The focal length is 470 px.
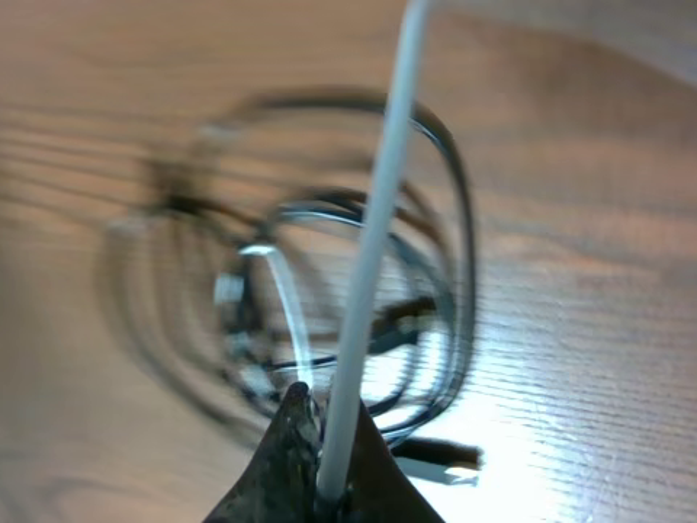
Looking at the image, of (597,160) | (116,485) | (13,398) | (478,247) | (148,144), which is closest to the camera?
(597,160)

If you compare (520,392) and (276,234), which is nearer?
(520,392)

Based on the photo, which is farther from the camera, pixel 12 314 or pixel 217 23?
pixel 12 314

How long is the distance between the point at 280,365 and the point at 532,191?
14.4 centimetres

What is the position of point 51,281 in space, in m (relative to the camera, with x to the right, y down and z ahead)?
(-0.193, 0.013, 0.290)

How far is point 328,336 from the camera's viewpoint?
0.228 metres

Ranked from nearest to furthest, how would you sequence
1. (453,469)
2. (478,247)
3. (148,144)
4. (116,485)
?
(478,247) → (453,469) → (148,144) → (116,485)

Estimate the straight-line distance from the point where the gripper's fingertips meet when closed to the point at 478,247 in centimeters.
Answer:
12.5

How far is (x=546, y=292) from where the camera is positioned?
191mm

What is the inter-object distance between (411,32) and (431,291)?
10.5 cm

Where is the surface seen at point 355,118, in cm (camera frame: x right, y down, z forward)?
(0.2, -6.1, 20.1)

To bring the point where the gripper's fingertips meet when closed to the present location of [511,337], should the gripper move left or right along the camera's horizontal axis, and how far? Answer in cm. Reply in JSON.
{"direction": "right", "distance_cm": 7.5}

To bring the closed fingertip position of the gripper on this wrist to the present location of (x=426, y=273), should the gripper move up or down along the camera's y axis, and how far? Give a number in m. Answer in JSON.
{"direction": "up", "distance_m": 0.029}

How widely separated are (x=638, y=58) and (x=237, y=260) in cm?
18.3

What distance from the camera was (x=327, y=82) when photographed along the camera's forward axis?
7.96 inches

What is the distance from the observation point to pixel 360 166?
0.673 feet

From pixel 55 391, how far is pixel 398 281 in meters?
0.263

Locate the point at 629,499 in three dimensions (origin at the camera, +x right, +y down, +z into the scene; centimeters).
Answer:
(11.2, 9.5, 19.7)

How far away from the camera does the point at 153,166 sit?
0.243 metres

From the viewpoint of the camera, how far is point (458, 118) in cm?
18.8

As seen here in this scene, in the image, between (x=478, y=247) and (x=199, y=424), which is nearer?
(x=478, y=247)

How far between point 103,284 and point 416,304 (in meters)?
0.189

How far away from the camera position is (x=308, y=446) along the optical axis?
7.4cm

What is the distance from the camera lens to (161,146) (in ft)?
0.782

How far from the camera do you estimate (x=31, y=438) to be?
336mm

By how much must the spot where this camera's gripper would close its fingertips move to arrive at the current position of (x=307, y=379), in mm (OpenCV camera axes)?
(-13, 25, 143)
